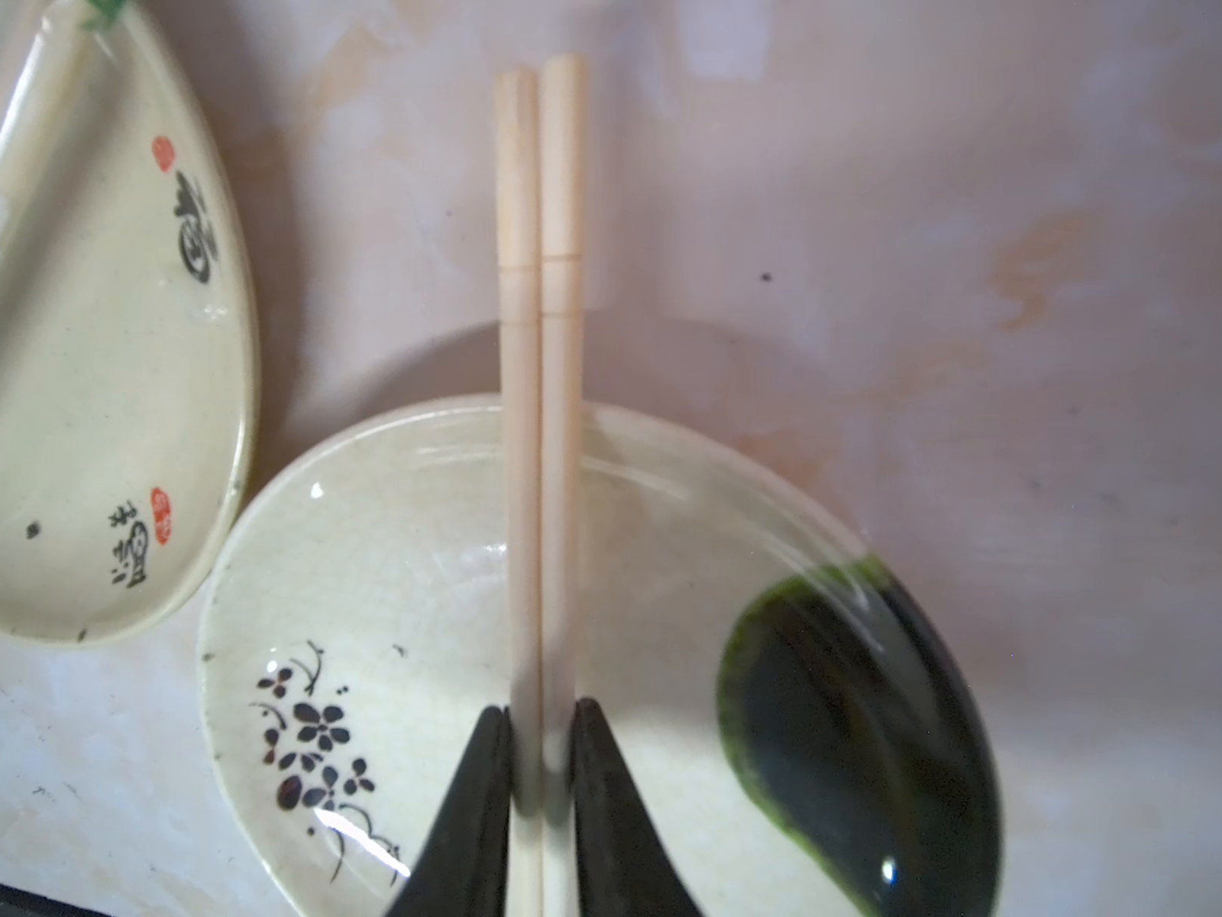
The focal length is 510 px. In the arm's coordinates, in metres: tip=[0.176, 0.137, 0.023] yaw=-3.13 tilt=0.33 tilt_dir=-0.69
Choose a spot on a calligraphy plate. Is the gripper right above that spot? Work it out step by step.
Calligraphy plate: pixel (77, 463)
Where the gripper would land: (543, 734)
Error right in the image ≈ -0.115 m
Error up in the image ≈ 0.037 m
Image right, in the arm's axes = (cos(yaw), sin(yaw)) = (cos(-3.13), sin(-3.13)) = (-1.000, -0.012)
Image up, in the arm's axes = (-sin(yaw), cos(yaw)) = (0.012, -1.000)
Move = error right × image right + error up × image up = -0.115 × (-1.000, -0.012) + 0.037 × (0.012, -1.000) = (0.115, -0.036) m
New position = tip + move = (0.176, 0.137) + (0.115, -0.036) = (0.291, 0.101) m
Length of the move = √(0.115² + (-0.036)²) = 0.121 m
Lined up (within 0.02 m)? 0.121 ≥ 0.02, so no
